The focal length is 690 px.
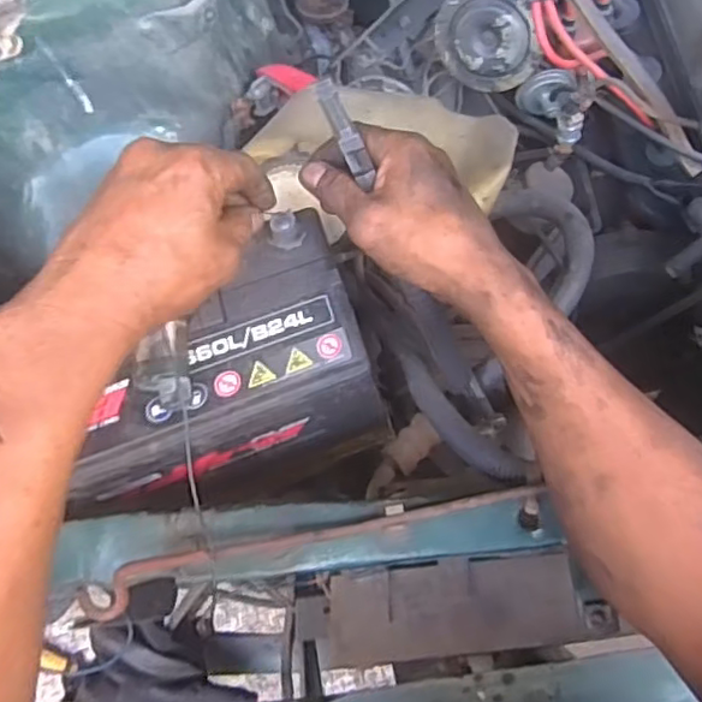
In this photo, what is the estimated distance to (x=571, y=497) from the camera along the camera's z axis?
1.220 ft

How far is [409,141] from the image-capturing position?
39.1 cm

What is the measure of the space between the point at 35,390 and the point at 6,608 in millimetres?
79

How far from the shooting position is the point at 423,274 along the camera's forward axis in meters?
0.381

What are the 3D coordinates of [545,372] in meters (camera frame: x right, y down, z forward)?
(0.105, 0.010, 0.364)

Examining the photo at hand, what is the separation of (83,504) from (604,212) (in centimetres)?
50.7

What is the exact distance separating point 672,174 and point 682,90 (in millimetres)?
85

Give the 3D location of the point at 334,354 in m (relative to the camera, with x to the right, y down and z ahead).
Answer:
(-0.006, -0.001, 0.441)

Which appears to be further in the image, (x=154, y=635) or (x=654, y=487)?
(x=154, y=635)

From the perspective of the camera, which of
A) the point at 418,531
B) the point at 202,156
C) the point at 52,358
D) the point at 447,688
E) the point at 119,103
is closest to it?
the point at 52,358

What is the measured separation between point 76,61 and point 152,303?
31.3 cm

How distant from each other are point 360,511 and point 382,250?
15.3 centimetres

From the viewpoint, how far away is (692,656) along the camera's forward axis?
336 mm

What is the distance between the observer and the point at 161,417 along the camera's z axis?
445 mm

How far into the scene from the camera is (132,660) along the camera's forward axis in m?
0.691

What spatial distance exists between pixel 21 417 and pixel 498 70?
0.463 m

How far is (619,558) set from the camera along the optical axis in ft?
1.163

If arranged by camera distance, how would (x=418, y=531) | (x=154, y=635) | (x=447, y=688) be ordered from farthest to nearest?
1. (x=154, y=635)
2. (x=447, y=688)
3. (x=418, y=531)

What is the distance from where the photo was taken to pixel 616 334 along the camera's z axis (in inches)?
27.67

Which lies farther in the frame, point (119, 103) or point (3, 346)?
point (119, 103)

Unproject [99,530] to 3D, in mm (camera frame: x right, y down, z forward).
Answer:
(-133, 94, 448)

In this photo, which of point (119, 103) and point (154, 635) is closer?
point (119, 103)

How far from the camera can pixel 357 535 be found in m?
0.430
